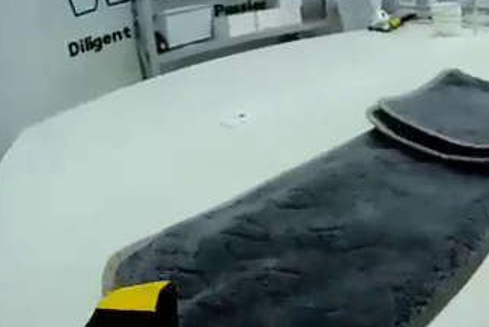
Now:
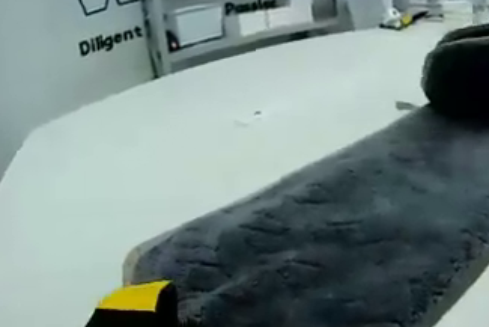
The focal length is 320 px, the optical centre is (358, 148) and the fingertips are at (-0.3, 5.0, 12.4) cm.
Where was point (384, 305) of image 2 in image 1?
[366, 314]
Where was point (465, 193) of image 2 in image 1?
[453, 197]
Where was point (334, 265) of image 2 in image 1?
[316, 272]
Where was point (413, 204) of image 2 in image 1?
[397, 208]
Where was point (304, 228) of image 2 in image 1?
[285, 233]
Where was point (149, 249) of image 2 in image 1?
[129, 254]
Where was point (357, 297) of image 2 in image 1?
[338, 306]
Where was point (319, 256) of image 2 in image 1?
[300, 264]
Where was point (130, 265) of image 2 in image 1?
[110, 271]
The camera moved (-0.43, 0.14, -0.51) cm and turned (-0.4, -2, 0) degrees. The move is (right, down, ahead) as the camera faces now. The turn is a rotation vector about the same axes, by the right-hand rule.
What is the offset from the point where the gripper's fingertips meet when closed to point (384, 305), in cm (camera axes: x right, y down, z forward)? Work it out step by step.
Match in image 1: (366, 314)
Lens distortion: too large to triangulate
Estimated depth ≈ 14.3 cm
Right of the camera ≈ 1.3 cm
Down from the camera ≈ 7.6 cm
Offset = (right, down, depth) − fingertips = (1.3, 7.6, 14.3) − (-0.3, 5.0, 12.4) = (1.6, 2.6, 1.9) cm
Is that point where the fingertips would close? no
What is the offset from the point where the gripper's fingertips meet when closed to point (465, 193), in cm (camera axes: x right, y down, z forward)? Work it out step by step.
Match in image 1: (453, 197)
Lens distortion: small
Corrected for the turn = (453, 197) rotated by (0.4, 2, 0) degrees = (465, 195)
Shift in y = 195 − 193 = 2 px, too small to triangulate
Estimated depth ≈ 23.0 cm
Right of the camera ≈ 8.1 cm
Down from the camera ≈ 3.4 cm
Offset = (right, down, depth) − fingertips = (8.1, 3.4, 23.0) − (-0.3, 5.0, 12.4) = (8.4, -1.6, 10.6) cm
Is that point where the fingertips would close? no
